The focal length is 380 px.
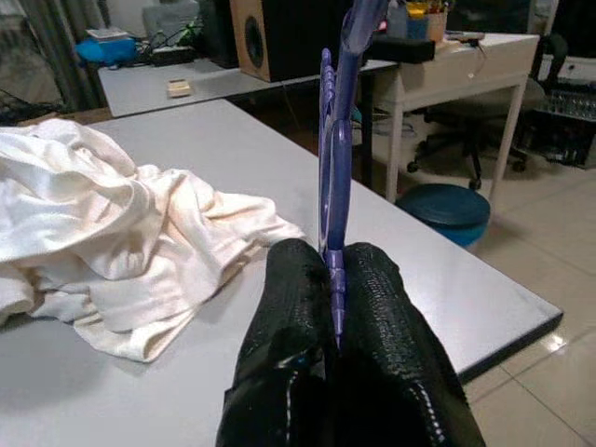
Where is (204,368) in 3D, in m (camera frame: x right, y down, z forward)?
(-0.054, 0.085, 0.218)

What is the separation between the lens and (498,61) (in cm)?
108.2

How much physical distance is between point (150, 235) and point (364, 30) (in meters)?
0.230

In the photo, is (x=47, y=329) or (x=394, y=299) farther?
(x=47, y=329)

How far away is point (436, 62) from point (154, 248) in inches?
38.04

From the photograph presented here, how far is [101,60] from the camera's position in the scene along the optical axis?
1295 mm

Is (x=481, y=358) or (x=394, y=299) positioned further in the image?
(x=481, y=358)

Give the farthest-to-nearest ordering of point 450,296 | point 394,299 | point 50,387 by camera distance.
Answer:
point 450,296
point 50,387
point 394,299

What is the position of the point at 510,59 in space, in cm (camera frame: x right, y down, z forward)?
(62.3, -47.4, 110.1)

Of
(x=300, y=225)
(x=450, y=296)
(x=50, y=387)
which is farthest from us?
(x=300, y=225)

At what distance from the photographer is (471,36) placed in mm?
1068

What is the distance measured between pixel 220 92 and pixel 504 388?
958mm

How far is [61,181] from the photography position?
0.750ft

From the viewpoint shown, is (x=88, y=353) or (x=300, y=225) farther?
(x=300, y=225)

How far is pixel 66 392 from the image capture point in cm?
21.0

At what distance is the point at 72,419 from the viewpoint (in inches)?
7.74

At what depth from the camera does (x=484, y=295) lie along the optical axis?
259 mm

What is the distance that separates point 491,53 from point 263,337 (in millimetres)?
1234

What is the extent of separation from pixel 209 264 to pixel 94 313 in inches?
3.09

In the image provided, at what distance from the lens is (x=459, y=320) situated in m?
0.242

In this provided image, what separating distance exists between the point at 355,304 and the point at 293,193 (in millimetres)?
340

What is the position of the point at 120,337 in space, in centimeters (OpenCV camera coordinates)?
(-11.0, 7.2, 23.4)

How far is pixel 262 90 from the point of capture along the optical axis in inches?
33.06
